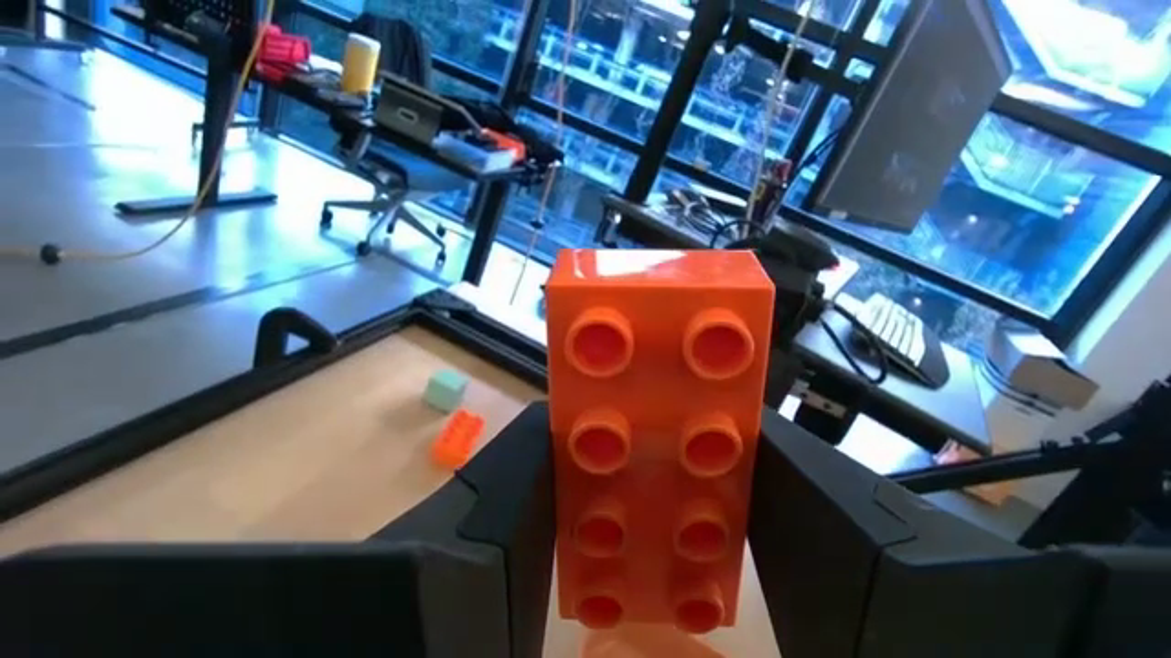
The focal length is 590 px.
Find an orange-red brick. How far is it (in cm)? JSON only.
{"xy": [659, 439], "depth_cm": 9.0}
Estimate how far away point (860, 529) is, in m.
0.062
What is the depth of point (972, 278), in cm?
319.3
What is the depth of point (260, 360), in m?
0.596
